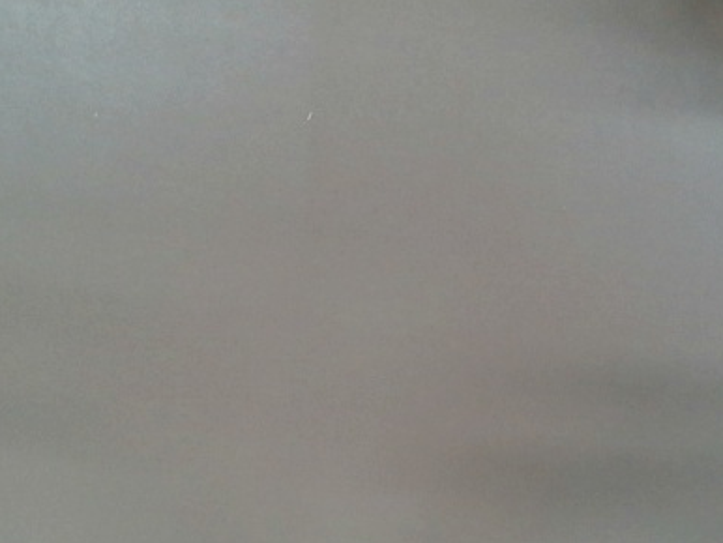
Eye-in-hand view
Using depth, how far is the surface at column 429, row 2 from the surface at column 693, row 266? I need it in metres. -> 0.305 m
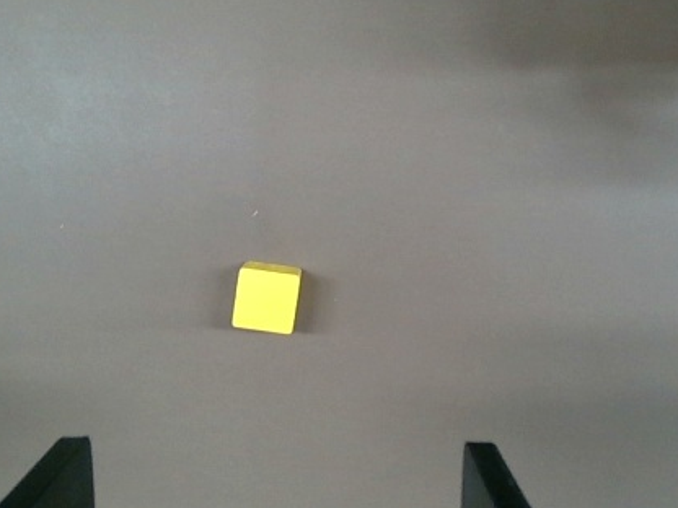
Using depth, how far is the surface at column 419, row 481 from the surface at column 447, row 168? I need it in metres. -> 0.284 m
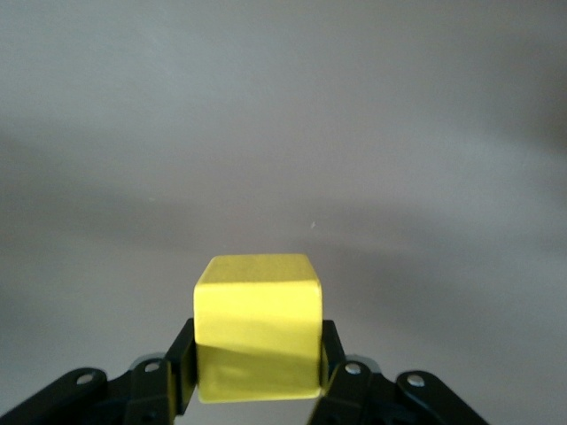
Using depth, how far is the surface at column 38, row 110 from the surface at column 142, row 336? I need it in metres. -> 0.263 m
